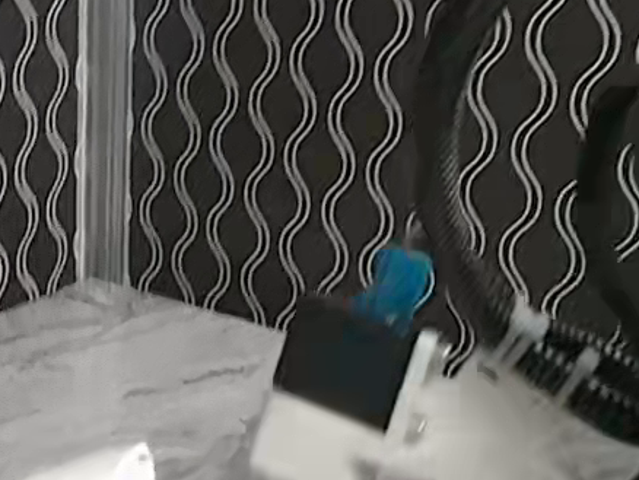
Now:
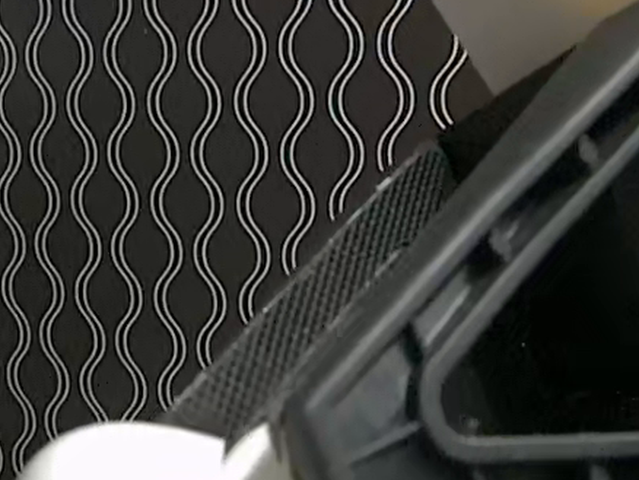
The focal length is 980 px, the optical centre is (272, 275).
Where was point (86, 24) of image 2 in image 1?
out of view
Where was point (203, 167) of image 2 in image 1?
out of view
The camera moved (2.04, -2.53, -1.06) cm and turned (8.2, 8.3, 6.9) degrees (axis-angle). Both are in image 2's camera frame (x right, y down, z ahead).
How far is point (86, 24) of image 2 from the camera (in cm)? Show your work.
In image 1: out of view, so can't triangulate
Depth by eye ≈ 86.0 cm
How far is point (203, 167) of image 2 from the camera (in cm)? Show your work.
In image 1: out of view, so can't triangulate
Depth by eye ≈ 83.8 cm
